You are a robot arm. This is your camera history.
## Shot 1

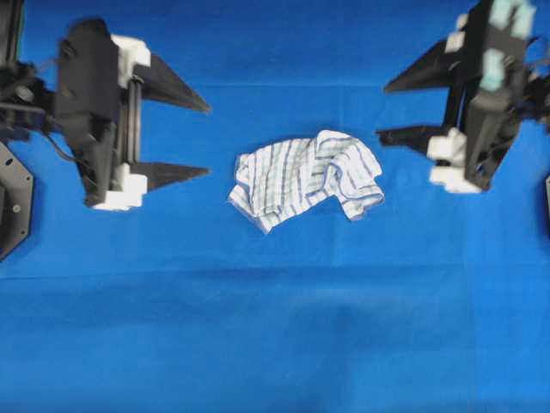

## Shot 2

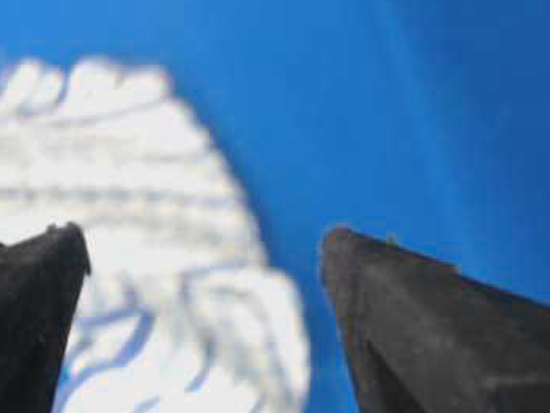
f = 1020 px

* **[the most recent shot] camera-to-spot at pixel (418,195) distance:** 18.2 inches
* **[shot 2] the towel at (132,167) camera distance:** 17.2 inches
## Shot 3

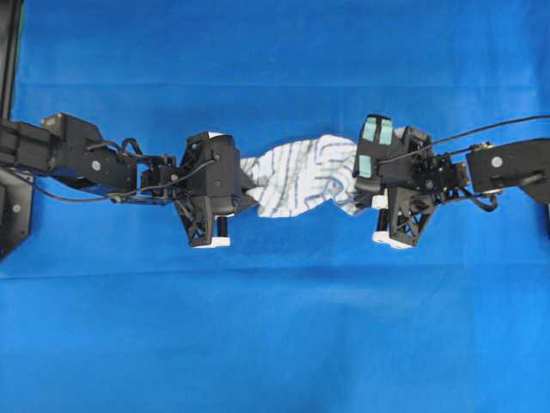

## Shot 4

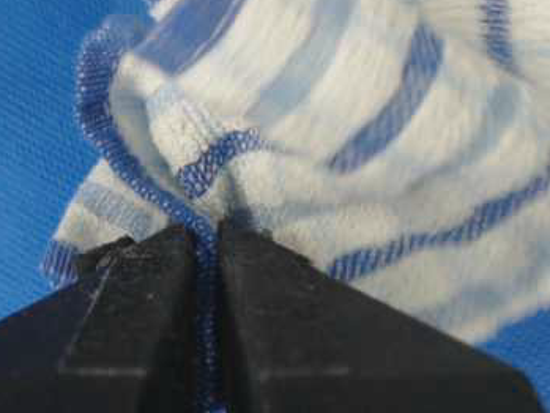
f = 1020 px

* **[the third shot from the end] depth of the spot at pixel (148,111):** 17.6 inches
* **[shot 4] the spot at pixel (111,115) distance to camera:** 6.4 inches
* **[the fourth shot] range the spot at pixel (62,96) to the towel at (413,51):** 2.5 inches
